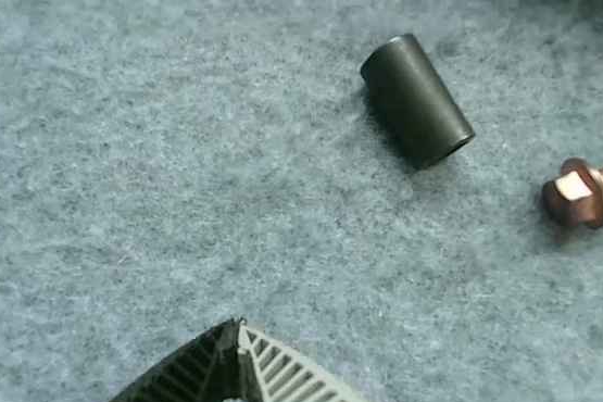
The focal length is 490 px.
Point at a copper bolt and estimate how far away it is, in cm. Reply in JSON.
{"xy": [577, 198], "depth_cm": 13.0}
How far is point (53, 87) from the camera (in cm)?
14.9
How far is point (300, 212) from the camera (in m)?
0.143
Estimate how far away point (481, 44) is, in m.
0.150
